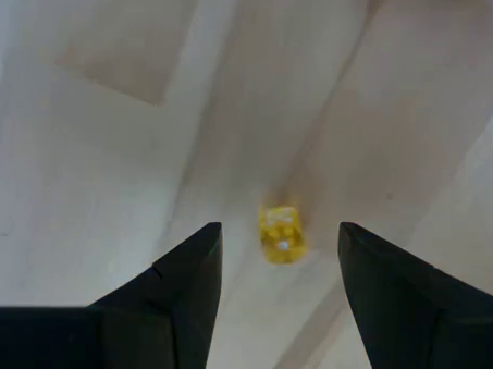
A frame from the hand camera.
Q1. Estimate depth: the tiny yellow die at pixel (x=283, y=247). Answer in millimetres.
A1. 130 millimetres

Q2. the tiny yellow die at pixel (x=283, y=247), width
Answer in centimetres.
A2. 1.5 centimetres

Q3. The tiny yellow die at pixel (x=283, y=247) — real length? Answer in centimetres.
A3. 2.2 centimetres

